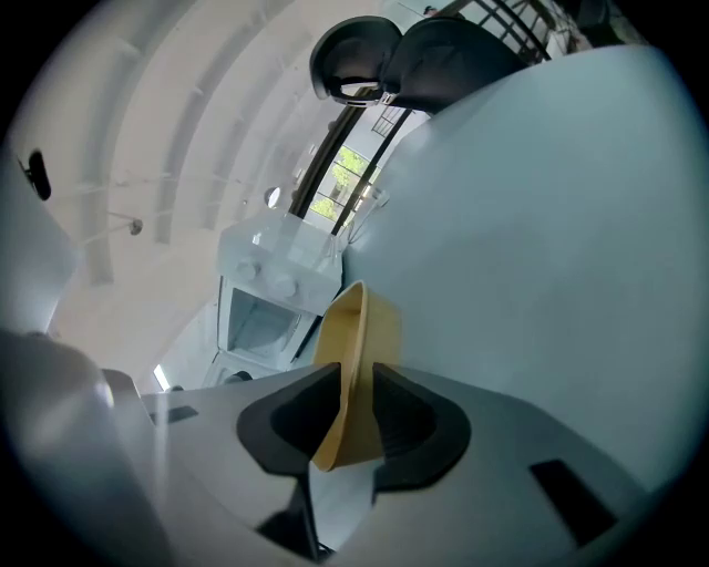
Operator: Estimate the camera's range to pixel (x=312, y=327). (Unit: cm)
Robot: Pixel (x=312, y=327) sits 43.4 cm from the camera.
Operator: Need the closer of pixel (x=238, y=215) and pixel (x=345, y=241) to the camera.
Robot: Comparing pixel (x=238, y=215) with pixel (x=345, y=241), the nearer to the camera is pixel (x=345, y=241).
Operator: How far apart, point to point, are pixel (x=312, y=327) and pixel (x=238, y=215), in cm?
Robot: The straight-line distance between pixel (x=312, y=327) and pixel (x=238, y=215) is 533.6 cm.
Operator: Which one is closer up, pixel (x=454, y=296) or pixel (x=322, y=292)?
Robot: Between pixel (x=454, y=296) and pixel (x=322, y=292), the one closer to the camera is pixel (x=454, y=296).
Operator: Looking at this photo, is pixel (x=455, y=353) or pixel (x=419, y=291) farther from where the picture was taken?
Robot: Between pixel (x=419, y=291) and pixel (x=455, y=353), the one that lies farther from the camera is pixel (x=419, y=291).
Operator: dist pixel (x=419, y=291) to pixel (x=455, y=353), in cm?
Robot: The vector from pixel (x=419, y=291) to pixel (x=455, y=353) has a length of 6.4 cm.
